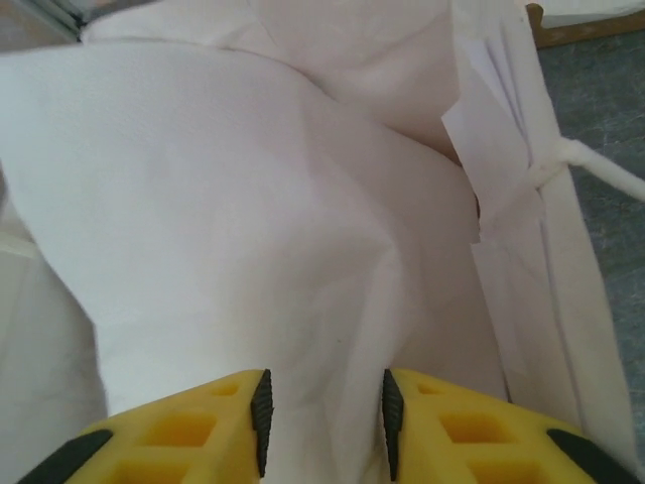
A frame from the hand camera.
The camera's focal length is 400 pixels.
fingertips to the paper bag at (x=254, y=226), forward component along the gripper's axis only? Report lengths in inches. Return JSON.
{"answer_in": 1.3}
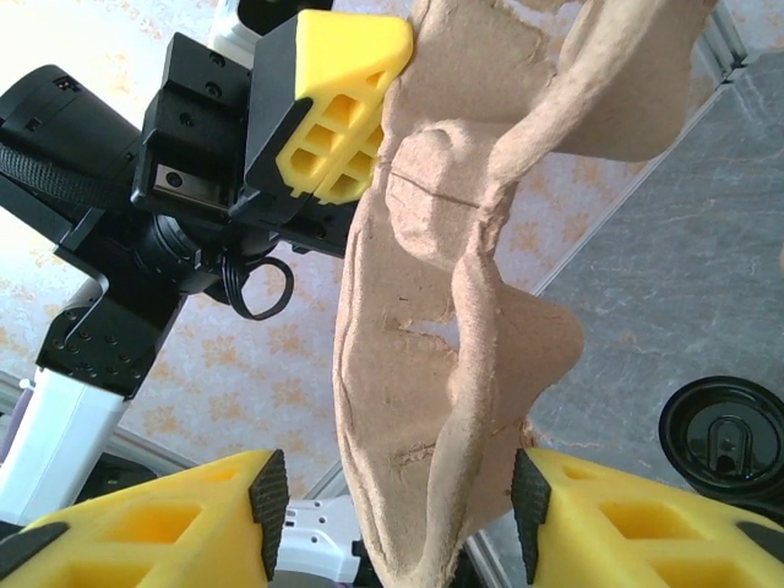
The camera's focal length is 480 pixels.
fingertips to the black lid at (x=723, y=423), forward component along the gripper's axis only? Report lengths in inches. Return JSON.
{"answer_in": 8.8}
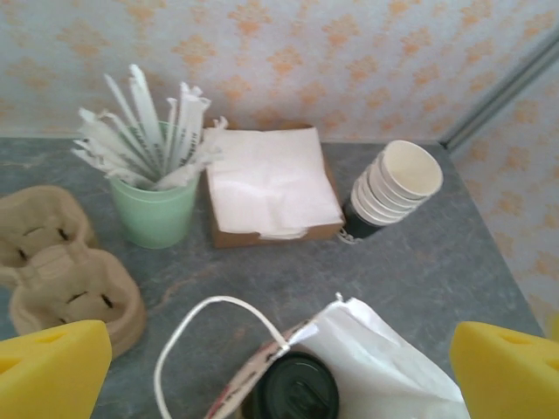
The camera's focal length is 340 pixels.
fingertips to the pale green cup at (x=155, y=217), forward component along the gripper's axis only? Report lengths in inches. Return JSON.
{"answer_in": 12.1}
